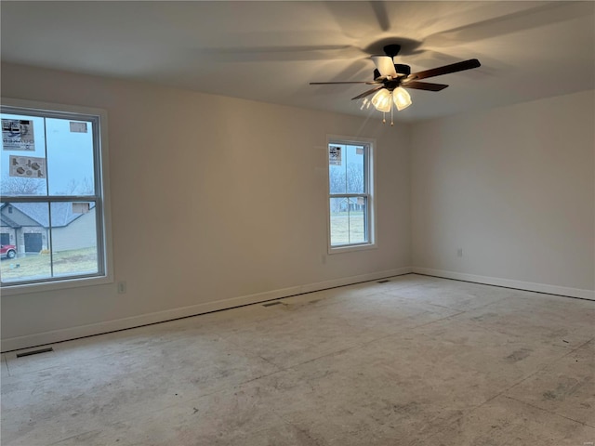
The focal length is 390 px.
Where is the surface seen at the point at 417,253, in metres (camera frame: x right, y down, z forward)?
(2.01, 0.51, 6.59)

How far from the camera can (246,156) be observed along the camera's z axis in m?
4.78

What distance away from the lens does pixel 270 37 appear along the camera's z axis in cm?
297

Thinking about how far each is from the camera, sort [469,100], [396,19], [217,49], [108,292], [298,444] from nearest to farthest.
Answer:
[298,444], [396,19], [217,49], [108,292], [469,100]

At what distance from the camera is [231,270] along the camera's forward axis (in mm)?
4715

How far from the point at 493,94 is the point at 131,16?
13.3 feet

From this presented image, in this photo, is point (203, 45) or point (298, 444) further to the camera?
point (203, 45)

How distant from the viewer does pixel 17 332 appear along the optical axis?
3467 millimetres

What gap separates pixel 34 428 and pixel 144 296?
6.30ft

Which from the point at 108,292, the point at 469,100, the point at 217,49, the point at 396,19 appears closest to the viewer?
the point at 396,19

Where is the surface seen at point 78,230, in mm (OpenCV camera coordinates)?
(-2120, 77, 3811)

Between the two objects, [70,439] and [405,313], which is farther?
[405,313]

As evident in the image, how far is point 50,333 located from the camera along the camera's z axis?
3.61 m

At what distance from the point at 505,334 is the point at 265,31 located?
3.28 metres

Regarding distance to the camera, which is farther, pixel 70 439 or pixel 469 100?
pixel 469 100

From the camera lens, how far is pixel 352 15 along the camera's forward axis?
8.64 feet

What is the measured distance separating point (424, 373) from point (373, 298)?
2.14m

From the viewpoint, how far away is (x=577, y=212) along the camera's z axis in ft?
15.8

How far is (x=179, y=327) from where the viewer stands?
398cm

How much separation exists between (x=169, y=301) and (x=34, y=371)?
4.71 feet

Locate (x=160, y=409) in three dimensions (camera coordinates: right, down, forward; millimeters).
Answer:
(-841, 1143, 2414)

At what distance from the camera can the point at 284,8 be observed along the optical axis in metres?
2.54

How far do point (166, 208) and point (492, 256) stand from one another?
444 cm
